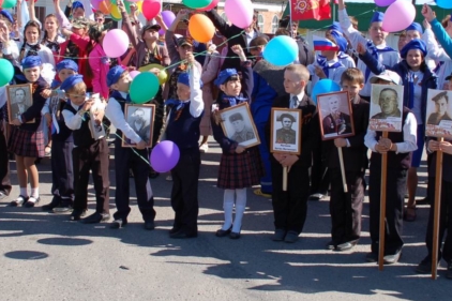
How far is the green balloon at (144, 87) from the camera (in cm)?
634.0
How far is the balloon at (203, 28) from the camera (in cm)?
687.1
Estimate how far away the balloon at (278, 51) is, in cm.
639.8
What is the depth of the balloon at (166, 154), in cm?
605.9
